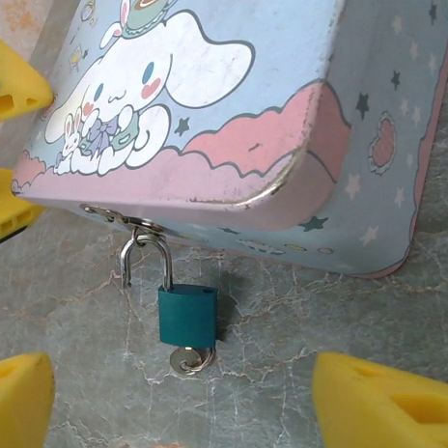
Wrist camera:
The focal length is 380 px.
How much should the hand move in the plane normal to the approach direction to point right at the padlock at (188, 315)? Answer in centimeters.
0.2 cm to the right, 2.3 cm down
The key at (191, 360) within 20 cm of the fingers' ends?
Yes
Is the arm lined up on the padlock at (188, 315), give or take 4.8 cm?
Yes
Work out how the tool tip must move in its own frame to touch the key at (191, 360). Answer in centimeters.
0.4 cm to the right, 5.5 cm down, 5.8 cm forward
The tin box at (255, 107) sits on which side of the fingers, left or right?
Right
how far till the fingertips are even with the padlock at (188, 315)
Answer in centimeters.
5.0 cm
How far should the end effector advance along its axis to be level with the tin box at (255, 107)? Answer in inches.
0.7 in
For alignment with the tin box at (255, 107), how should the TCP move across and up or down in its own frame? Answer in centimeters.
1.6 cm to the right, 6.0 cm up
